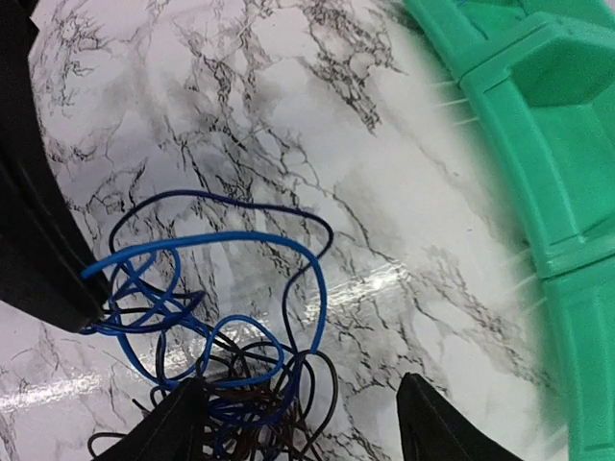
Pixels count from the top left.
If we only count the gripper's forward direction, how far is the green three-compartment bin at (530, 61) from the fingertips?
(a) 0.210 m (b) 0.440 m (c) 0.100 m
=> c
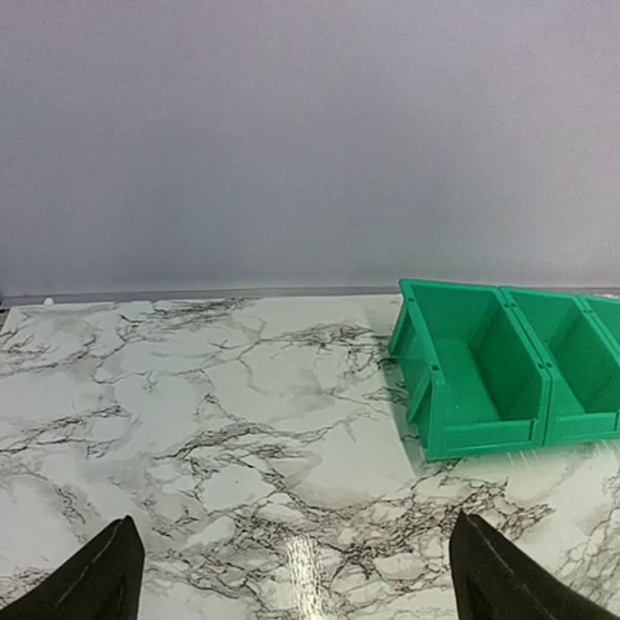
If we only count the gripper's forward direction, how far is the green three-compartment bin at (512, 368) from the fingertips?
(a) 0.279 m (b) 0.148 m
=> a
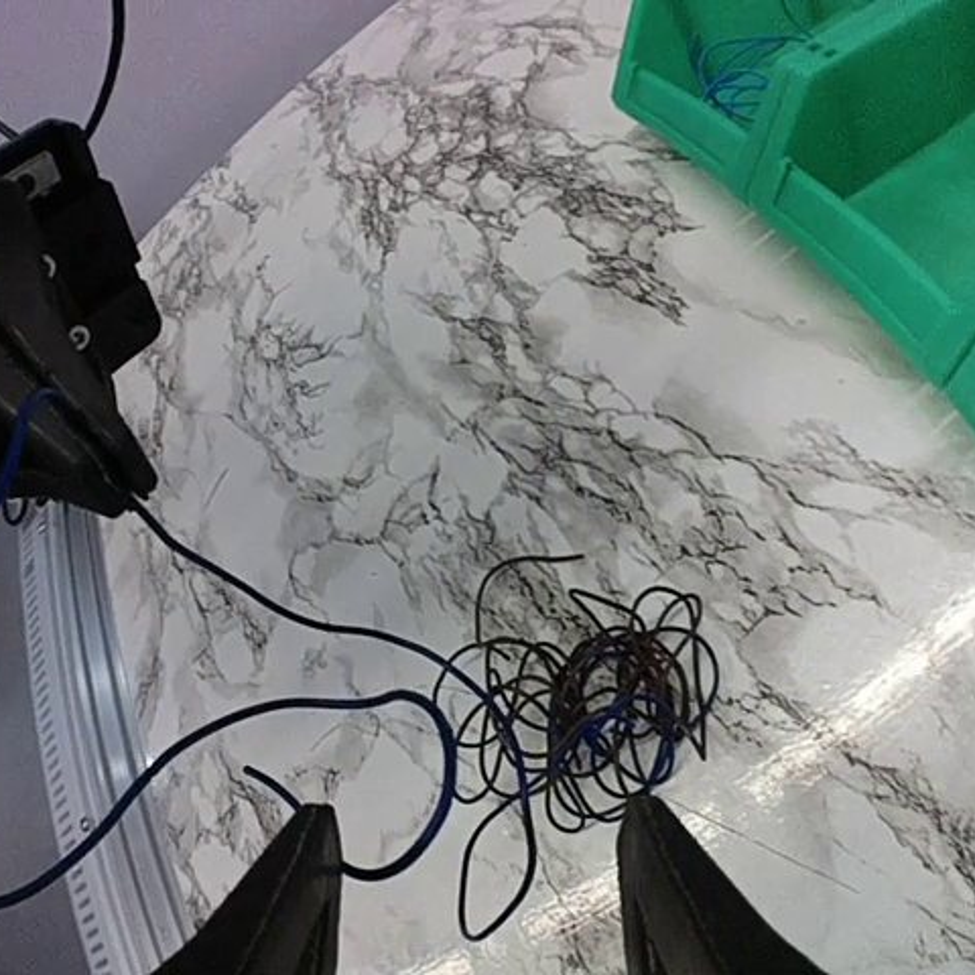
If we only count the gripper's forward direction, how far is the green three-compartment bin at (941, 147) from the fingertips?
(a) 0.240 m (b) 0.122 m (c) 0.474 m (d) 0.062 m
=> a
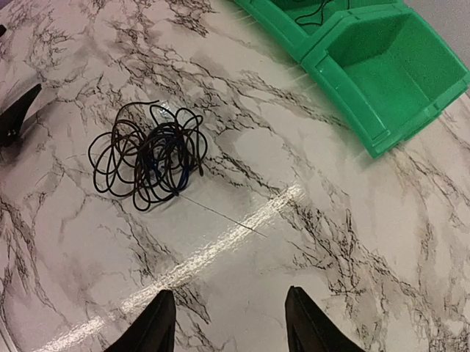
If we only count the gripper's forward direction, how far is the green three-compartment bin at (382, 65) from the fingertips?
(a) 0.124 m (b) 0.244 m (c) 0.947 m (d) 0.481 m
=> b
